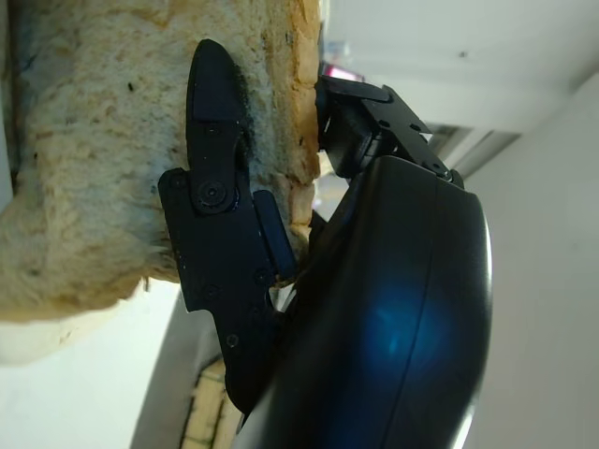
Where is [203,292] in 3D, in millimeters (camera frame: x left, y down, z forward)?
(23, 18, 72)

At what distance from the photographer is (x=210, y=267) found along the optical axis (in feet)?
0.241

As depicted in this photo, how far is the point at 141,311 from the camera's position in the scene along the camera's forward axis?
47.4 cm

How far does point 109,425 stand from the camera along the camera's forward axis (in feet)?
1.428

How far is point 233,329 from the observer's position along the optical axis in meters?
0.072

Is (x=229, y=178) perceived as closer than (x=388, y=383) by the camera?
No

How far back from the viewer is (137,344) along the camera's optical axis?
0.477m

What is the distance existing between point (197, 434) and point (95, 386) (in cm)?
343.9

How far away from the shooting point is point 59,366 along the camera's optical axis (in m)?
0.322

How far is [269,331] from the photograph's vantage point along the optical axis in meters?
0.072

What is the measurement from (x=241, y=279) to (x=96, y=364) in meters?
0.444

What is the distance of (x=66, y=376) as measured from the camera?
335 millimetres

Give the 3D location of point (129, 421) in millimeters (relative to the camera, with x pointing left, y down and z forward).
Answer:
(285, 352, 489)

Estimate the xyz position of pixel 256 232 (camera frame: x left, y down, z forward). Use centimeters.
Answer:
(0.9, 0.3, 7.6)

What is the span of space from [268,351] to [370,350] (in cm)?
2.8

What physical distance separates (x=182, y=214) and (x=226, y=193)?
0.013 meters

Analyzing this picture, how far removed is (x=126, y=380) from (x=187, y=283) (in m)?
0.523

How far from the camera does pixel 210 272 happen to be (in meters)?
0.073

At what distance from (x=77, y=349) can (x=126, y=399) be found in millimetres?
188
